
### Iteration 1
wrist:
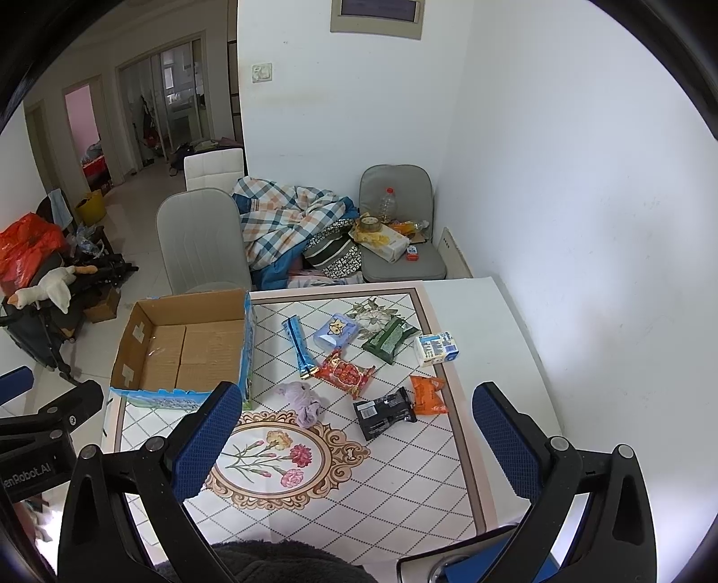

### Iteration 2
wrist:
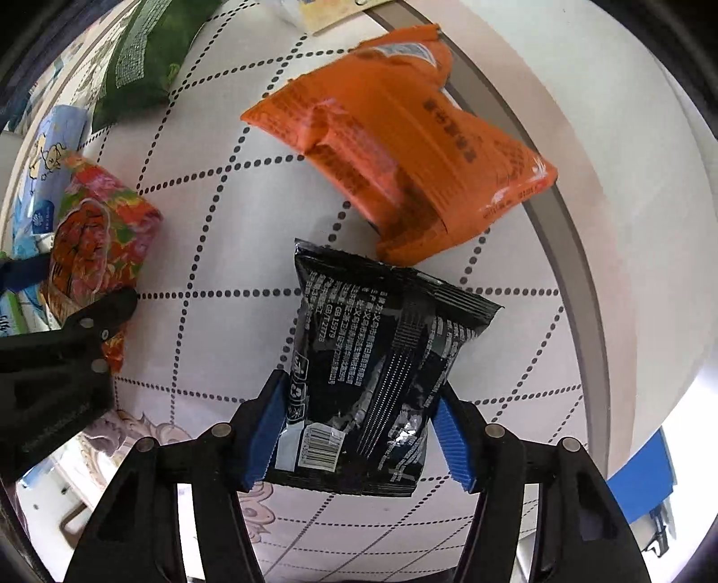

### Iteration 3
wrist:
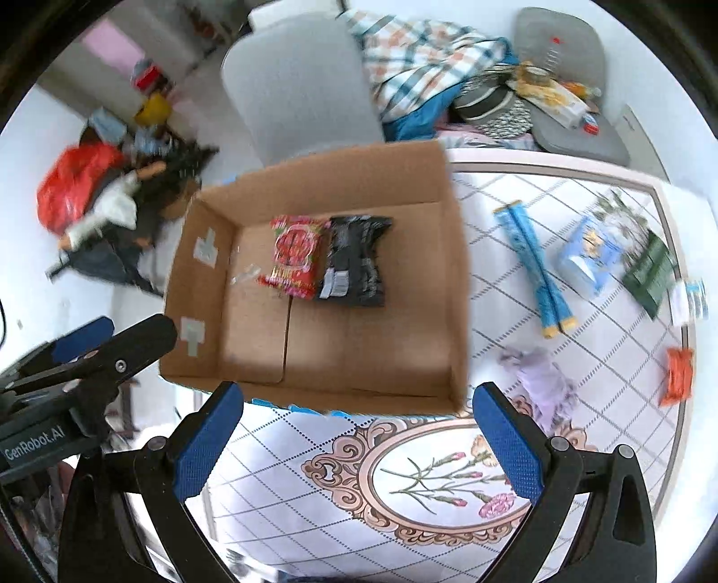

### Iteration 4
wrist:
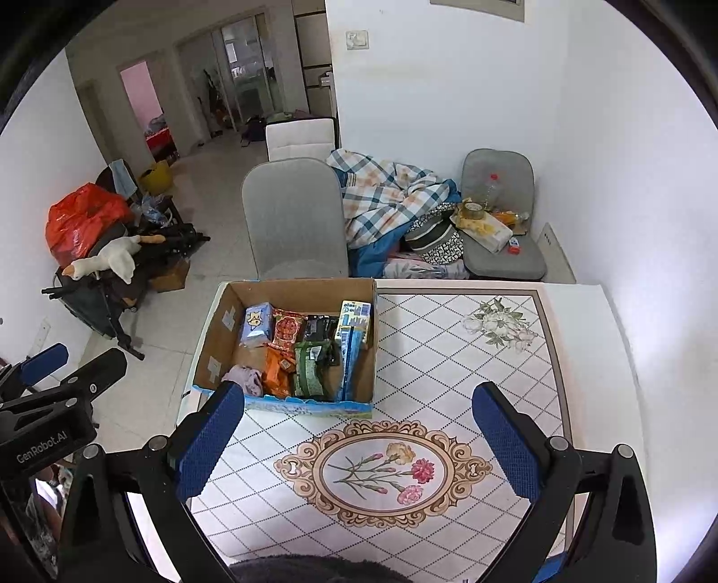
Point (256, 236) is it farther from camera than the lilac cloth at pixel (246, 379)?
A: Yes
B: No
A

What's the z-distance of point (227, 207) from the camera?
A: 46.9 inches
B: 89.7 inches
B

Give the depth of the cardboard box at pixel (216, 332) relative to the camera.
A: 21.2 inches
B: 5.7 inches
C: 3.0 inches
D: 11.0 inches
A

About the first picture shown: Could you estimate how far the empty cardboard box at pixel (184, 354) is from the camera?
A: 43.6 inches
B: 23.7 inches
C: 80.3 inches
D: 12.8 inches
B

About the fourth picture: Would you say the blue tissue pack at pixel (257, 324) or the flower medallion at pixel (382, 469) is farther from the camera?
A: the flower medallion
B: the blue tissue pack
B

